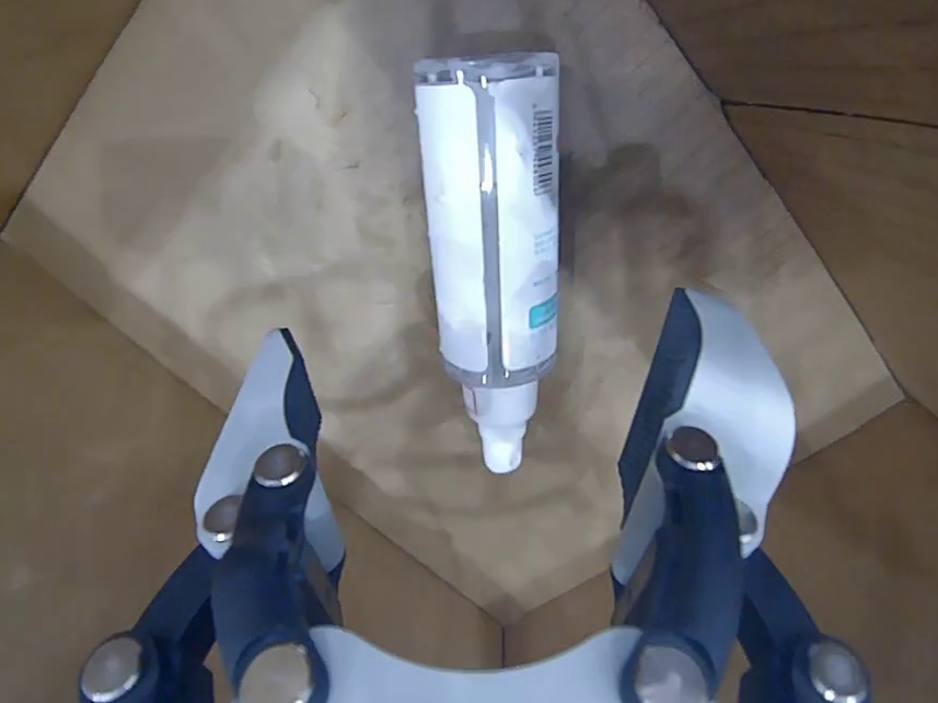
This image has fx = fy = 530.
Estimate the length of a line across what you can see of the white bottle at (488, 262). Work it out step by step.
Physical size ≈ 3.8 cm
Edge pixels: (432, 262), (557, 262)
Size in pixels = 557 − 432 = 125 px
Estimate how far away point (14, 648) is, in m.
0.12
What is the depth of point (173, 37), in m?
0.17
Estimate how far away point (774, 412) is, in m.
0.09
